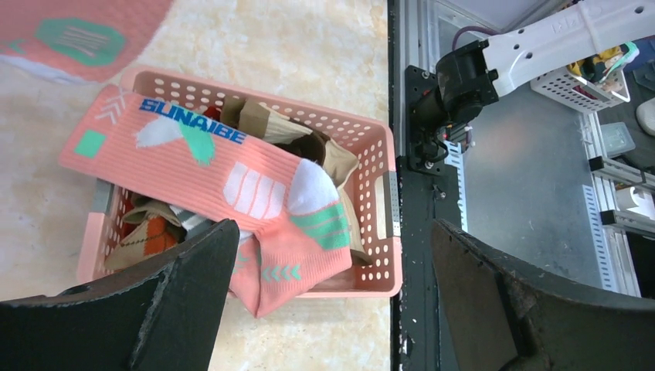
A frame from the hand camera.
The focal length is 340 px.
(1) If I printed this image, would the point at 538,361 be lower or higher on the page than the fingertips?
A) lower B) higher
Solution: A)
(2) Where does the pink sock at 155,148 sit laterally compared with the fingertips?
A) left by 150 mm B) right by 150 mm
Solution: A)
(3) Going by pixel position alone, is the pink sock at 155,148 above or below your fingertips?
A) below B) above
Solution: B)
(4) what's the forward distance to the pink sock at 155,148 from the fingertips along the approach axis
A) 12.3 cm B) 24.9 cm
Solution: A)
